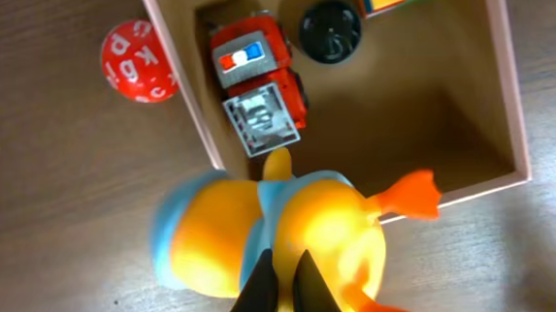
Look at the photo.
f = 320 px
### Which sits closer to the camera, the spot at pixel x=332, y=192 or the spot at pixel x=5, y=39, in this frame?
The spot at pixel x=332, y=192, by the look of it.

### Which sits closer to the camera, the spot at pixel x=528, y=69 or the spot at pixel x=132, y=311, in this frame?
The spot at pixel x=528, y=69, by the look of it.

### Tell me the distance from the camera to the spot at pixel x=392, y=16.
That's 259 mm.

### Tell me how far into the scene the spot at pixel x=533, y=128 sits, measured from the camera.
Somewhere near 272 mm.

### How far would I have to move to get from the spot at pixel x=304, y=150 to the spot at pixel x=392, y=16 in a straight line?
Around 138 mm, point to point.

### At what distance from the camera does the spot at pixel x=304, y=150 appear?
About 298 mm.

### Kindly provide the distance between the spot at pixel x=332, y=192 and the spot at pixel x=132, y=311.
Around 375 mm.

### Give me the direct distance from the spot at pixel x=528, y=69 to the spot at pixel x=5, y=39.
~473 mm

